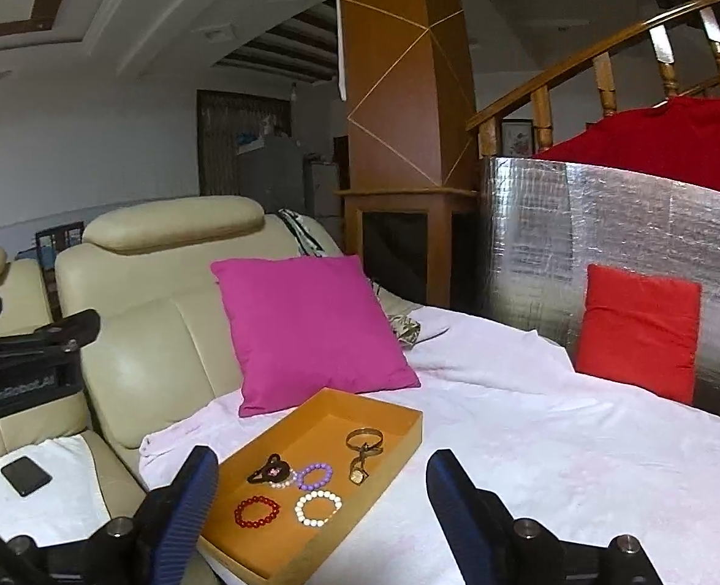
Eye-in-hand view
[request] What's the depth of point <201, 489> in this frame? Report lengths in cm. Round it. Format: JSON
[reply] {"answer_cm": 10}
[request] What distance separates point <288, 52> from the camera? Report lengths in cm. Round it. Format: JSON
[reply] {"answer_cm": 382}
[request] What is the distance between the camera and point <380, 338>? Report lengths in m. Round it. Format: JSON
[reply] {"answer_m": 0.85}
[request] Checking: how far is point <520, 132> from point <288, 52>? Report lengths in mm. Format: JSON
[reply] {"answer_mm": 2894}
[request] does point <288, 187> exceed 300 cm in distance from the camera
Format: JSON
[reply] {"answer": true}
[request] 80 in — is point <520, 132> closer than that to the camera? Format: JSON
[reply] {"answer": false}
